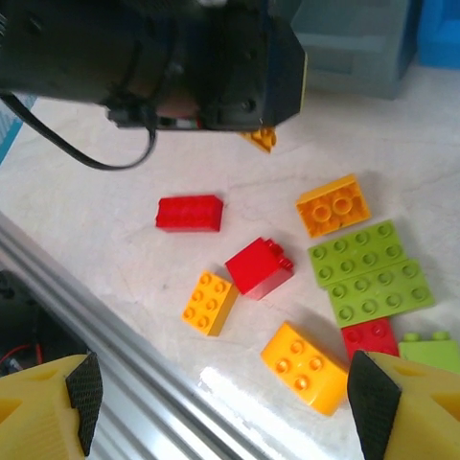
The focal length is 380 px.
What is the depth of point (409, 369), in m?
0.08
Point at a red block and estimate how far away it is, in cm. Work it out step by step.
Location: (259, 268)
Opposite edges: (236, 285), (283, 251)
Size in the image = √((283 − 236)² + (285 − 251)²) = 58 px
Physical size ≈ 4.7 cm
Depth = focal length × physical size / size in the image = 380 × 4.7 / 58 = 30.8 cm
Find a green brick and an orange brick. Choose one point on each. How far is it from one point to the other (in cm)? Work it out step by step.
Green brick: pixel (389, 291), depth ≈ 25.1 cm
Orange brick: pixel (316, 378), depth ≈ 24.1 cm
Gap across the image ≈ 7.4 cm
Depth gap = 25.1 − 24.1 = 1.0 cm
Straight-line distance = √(gap across the image² + depth gap²) = √(7.4² + 1.0²) = 7.5 cm
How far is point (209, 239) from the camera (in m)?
0.36
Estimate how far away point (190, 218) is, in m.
0.35
